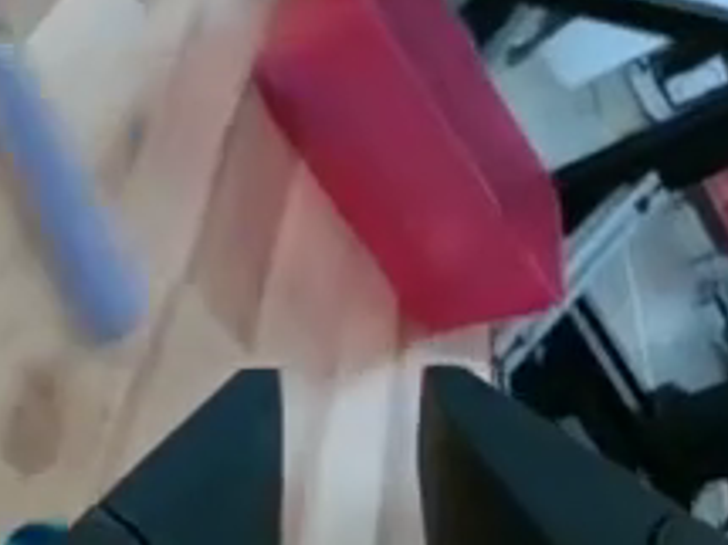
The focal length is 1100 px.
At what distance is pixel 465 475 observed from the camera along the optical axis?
87 millimetres

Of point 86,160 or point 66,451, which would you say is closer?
point 66,451

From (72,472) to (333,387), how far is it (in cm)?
16.8

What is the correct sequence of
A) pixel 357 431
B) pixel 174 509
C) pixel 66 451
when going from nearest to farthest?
pixel 174 509
pixel 66 451
pixel 357 431

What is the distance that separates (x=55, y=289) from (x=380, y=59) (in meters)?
0.21

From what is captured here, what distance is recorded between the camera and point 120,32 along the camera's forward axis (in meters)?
0.40

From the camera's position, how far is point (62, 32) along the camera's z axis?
0.37 meters

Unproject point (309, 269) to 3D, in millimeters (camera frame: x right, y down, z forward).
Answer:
(-24, -2, 467)

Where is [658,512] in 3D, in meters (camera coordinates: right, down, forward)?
(0.020, 0.016, 0.076)

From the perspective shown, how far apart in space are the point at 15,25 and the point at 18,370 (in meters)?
0.12

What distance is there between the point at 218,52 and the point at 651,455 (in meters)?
0.50

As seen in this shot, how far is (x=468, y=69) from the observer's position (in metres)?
0.60

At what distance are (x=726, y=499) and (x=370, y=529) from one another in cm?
48.6

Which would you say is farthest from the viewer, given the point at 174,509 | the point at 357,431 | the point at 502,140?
the point at 502,140

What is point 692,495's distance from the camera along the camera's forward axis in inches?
32.79

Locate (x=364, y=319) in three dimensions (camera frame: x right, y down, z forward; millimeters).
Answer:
(-1, 21, 498)

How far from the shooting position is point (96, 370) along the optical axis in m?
0.31

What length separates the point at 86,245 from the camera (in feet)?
1.08

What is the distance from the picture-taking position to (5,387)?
276 millimetres

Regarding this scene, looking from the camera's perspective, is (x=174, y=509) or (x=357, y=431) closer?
(x=174, y=509)

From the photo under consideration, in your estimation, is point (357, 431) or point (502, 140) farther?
point (502, 140)

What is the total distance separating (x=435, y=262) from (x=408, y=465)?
10.4 cm

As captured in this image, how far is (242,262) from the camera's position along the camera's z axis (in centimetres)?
41.7
